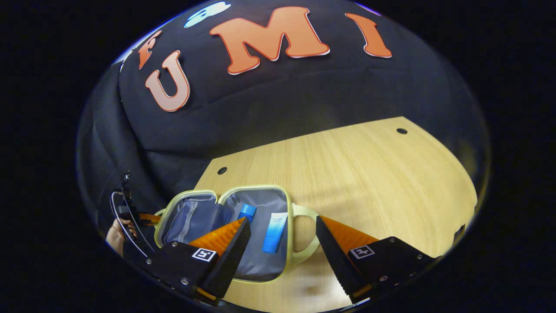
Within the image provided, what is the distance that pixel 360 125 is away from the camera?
1.761ft

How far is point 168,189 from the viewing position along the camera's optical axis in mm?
727

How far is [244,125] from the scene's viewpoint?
54.9 centimetres

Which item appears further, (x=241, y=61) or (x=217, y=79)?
(x=217, y=79)

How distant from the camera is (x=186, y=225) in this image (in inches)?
13.53

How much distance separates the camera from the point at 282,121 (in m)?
0.538

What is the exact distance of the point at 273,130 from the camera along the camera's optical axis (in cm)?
57.1

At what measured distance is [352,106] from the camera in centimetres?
46.7

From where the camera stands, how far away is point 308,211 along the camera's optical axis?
0.284 meters

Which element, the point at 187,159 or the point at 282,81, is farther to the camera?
the point at 187,159

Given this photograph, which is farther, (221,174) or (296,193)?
(221,174)

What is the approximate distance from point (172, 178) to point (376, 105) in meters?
1.211

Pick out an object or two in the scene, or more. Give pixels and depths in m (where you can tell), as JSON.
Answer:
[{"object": "wooden table", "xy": [356, 165], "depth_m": 0.385}, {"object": "small pale-yellow suitcase", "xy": [292, 256]}]

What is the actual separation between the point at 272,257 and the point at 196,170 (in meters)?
0.735

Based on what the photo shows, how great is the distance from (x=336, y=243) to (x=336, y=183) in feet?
0.996

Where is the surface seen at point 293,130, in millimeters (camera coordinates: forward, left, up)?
(569, -67, 145)

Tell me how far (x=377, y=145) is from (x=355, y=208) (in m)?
0.289

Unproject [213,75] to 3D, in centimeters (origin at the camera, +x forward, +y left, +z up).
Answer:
(36.7, 23.1, 34.4)
